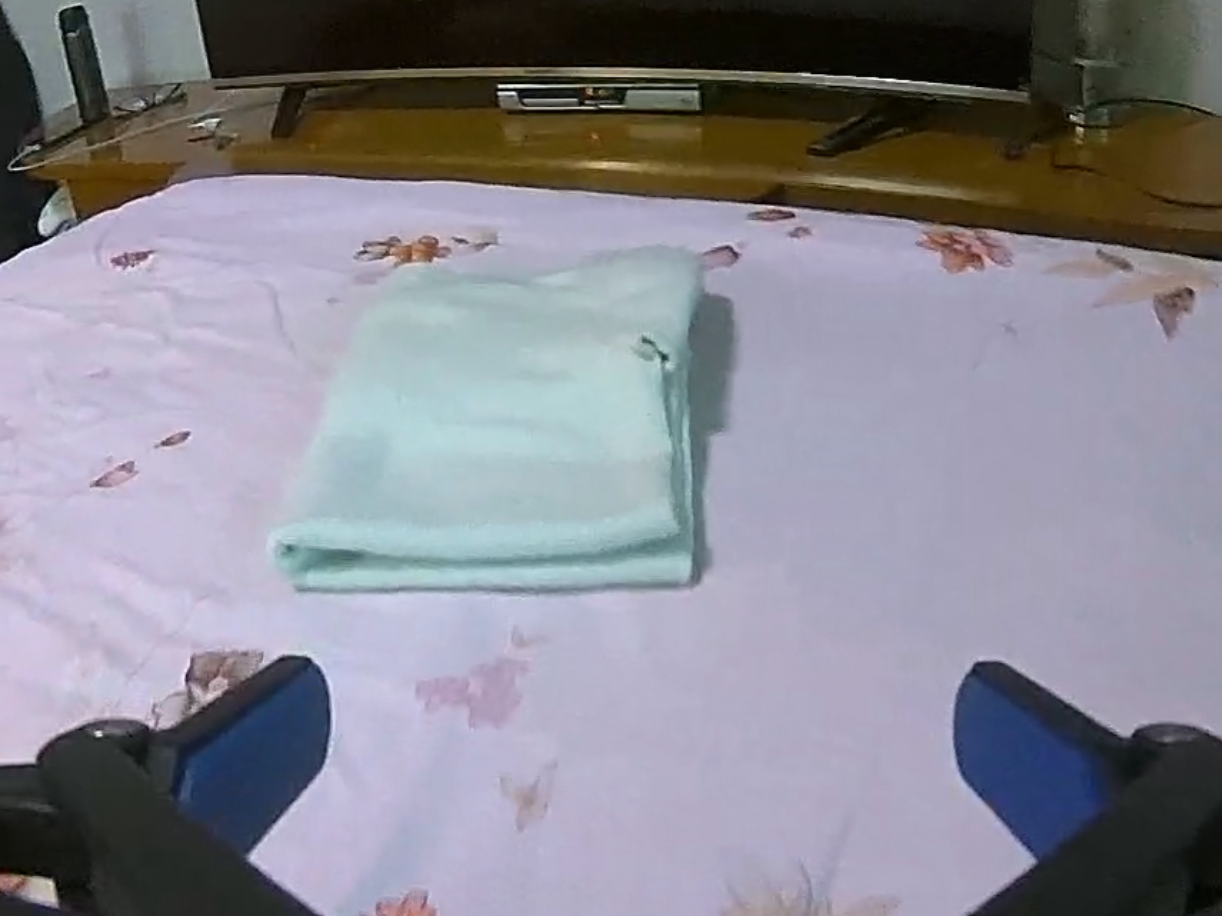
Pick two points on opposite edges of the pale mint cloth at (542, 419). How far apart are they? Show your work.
Actual size ≈ 18.9 cm
Opposite edges: (321, 421), (690, 418)
Size in pixels = sqrt((690 - 321)^2 + (421 - 418)^2) = 369 px
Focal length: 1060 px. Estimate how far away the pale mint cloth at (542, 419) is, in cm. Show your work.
Distance = focal length * actual size / size in pixels = 1060 * 18.9 / 369 = 54.3 cm
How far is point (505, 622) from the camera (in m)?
0.437
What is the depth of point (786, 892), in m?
0.317
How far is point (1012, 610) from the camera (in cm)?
41.3
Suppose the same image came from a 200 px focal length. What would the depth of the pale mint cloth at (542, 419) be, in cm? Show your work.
Distance = focal length * actual size / size in pixels = 200 * 18.9 / 369 = 10.2 cm
